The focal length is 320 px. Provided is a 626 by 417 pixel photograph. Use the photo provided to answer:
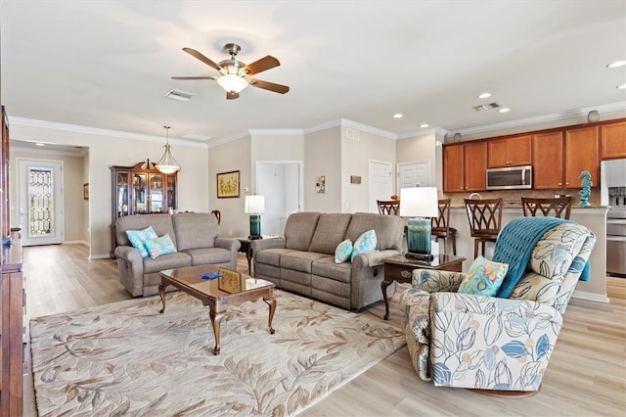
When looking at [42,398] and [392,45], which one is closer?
[42,398]

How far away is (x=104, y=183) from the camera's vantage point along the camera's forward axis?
265 inches

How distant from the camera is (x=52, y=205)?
8.96 m

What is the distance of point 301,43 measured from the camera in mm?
3109

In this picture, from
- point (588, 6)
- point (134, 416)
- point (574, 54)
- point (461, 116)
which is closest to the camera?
point (134, 416)

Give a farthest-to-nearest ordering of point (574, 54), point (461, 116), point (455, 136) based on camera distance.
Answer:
point (455, 136) → point (461, 116) → point (574, 54)

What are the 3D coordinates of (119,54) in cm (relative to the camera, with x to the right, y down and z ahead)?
(-197, -157, 330)

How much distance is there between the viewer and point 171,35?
116 inches

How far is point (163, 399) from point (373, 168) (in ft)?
18.2

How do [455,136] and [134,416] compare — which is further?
[455,136]

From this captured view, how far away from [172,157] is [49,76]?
12.3 feet

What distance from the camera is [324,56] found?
11.1 feet

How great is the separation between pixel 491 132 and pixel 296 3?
5352mm

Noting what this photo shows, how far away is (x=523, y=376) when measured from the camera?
1901 millimetres

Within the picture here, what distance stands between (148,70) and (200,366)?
3.25 metres

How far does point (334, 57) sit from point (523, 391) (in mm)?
3237

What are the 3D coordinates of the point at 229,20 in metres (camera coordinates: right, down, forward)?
(-0.71, -1.59, 2.72)

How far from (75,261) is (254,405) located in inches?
241

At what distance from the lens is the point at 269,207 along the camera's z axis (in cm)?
757

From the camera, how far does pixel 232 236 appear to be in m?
7.38

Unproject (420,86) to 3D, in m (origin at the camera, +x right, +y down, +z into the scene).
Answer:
(1.42, -1.62, 4.29)

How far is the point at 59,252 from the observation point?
7551 millimetres
